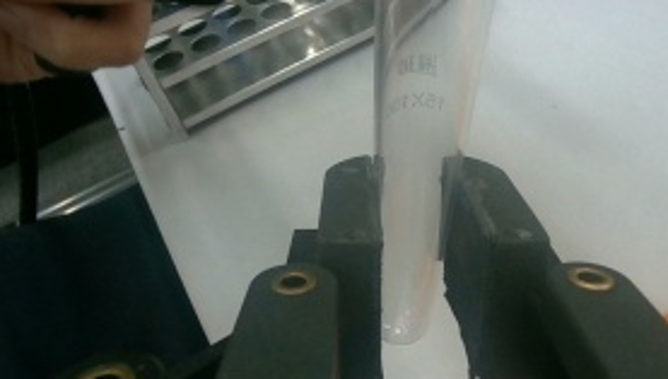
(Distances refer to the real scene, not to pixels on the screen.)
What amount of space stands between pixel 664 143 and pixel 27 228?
1.290ft

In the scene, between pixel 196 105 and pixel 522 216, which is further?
pixel 196 105

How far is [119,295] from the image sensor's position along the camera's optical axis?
32.5cm

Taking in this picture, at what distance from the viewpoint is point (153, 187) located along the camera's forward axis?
30.2 cm

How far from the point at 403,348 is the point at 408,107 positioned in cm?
15.0

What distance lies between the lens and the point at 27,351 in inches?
11.55

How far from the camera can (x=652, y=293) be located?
0.642 feet

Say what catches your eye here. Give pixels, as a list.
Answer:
- upright clear tube [430,100]

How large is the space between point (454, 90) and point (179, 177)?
0.826 ft

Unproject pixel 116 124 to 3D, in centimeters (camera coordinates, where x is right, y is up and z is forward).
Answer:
(-14.0, 4.2, 35.3)

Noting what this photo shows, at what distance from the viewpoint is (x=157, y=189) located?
300 mm

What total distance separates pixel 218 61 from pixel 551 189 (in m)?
0.20

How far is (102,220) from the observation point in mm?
370

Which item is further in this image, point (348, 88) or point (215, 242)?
point (348, 88)

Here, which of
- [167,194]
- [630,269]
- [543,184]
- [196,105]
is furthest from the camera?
[196,105]

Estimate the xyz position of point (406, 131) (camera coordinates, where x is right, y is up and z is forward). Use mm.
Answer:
(11, 9, 78)

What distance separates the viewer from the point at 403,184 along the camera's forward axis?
8.4cm

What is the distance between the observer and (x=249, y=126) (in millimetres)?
321
